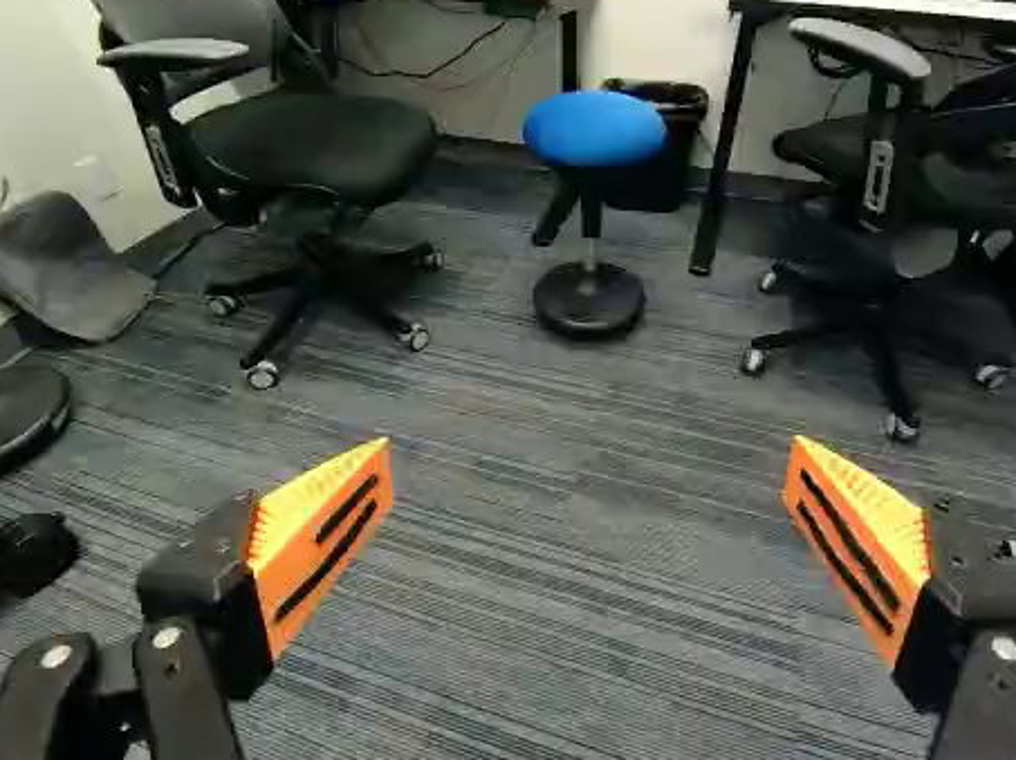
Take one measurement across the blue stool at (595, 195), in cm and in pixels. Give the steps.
Actual size ≈ 59.7 cm
Opposite edges: (595, 93), (595, 337)
Size in the image = 337 − 93 = 244 px
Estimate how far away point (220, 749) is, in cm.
8.5
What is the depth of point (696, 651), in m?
0.903
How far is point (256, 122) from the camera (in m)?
1.206
